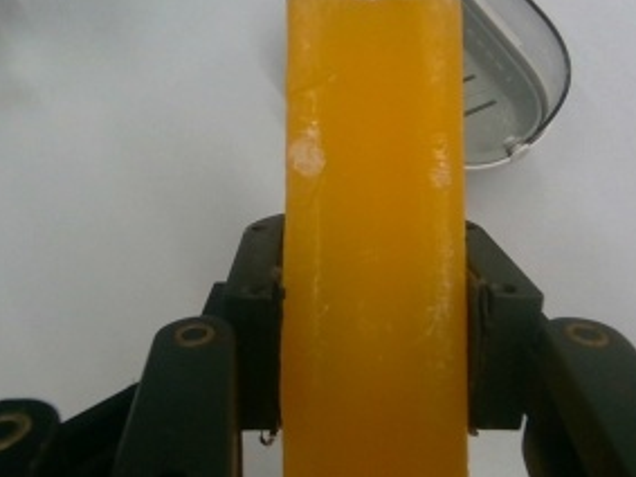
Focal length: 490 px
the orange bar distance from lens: 8.1 centimeters
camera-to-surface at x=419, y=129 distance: 8.3 centimeters
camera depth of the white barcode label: White barcode label not visible
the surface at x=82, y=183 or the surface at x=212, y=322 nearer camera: The surface at x=212, y=322
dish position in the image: x=518, y=68
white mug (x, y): White mug not found
